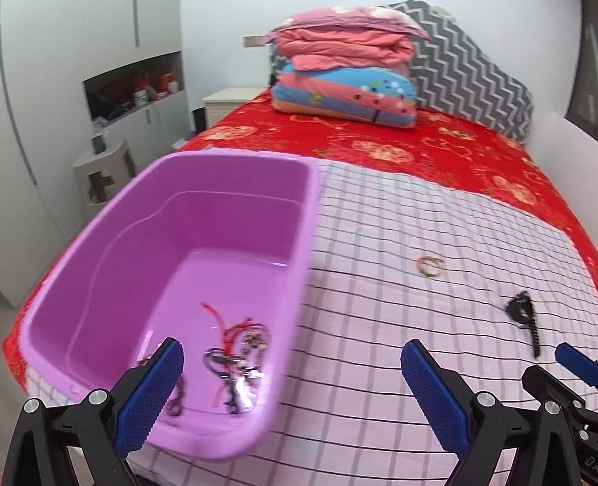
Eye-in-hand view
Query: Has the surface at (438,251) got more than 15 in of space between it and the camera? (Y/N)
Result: Y
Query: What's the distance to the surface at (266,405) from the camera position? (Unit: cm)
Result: 13.5 cm or so.
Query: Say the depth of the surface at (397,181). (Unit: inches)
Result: 28.6 in or so.
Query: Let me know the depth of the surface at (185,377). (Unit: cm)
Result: 30.8 cm, roughly.
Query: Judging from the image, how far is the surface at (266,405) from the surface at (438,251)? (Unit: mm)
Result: That's roughly 504 mm.
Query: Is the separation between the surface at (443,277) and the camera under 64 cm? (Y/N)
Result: Y
